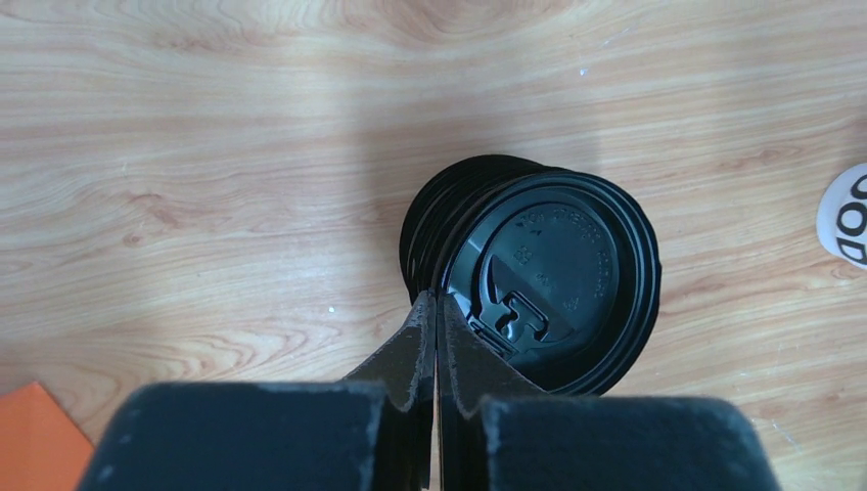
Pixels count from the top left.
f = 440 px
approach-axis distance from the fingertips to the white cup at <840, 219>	9.6 cm
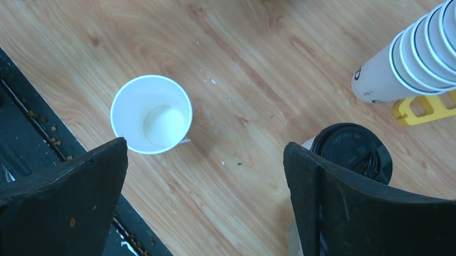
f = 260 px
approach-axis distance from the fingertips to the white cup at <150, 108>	16.9 cm
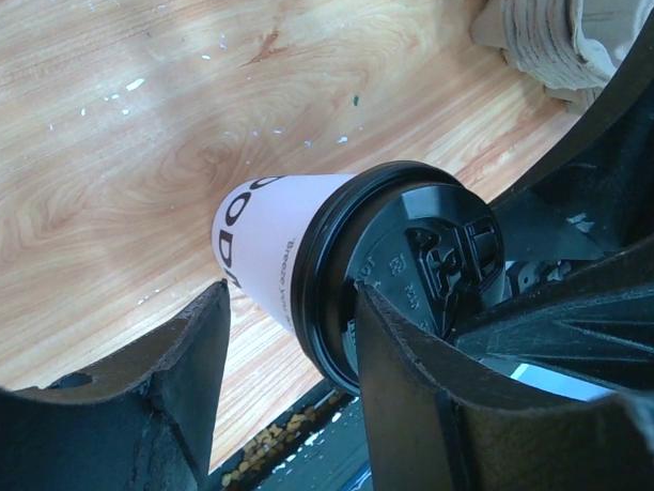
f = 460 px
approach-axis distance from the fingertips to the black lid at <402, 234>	1.8 cm
